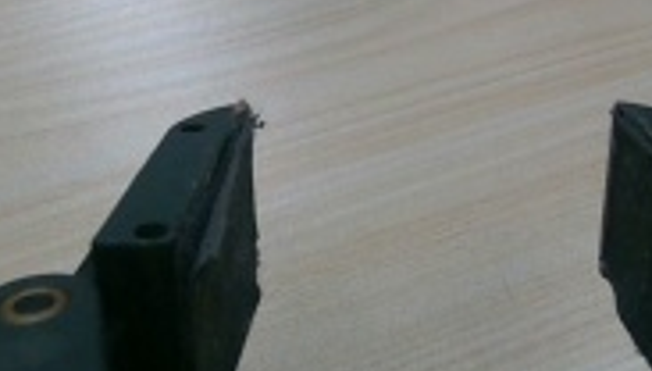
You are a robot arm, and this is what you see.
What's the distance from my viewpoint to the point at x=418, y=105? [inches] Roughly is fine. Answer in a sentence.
In this image, the depth of the point at x=418, y=105 is roughly 8 in.
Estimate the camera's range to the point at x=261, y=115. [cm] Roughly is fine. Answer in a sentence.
From the viewpoint of this photo, the point at x=261, y=115 is 20 cm away.
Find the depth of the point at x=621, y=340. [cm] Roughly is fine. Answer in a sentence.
Along the camera's viewing axis, the point at x=621, y=340 is 14 cm out.
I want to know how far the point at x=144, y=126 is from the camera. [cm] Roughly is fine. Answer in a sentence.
The point at x=144, y=126 has a depth from the camera of 20 cm.
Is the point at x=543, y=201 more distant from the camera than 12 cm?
yes
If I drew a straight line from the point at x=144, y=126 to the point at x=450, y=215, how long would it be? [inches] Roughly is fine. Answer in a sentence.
Measured point to point, the point at x=144, y=126 and the point at x=450, y=215 are 3 in apart.
